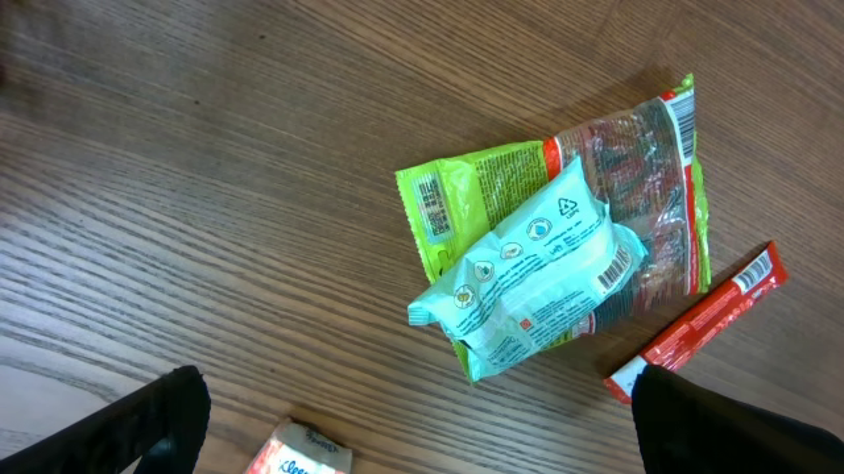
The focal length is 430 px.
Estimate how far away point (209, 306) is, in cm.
24.1
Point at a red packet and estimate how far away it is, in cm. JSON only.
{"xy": [669, 350], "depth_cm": 29.0}
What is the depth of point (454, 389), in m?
0.284
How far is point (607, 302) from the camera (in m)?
0.259
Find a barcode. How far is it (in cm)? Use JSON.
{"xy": [757, 270], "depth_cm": 29.4}
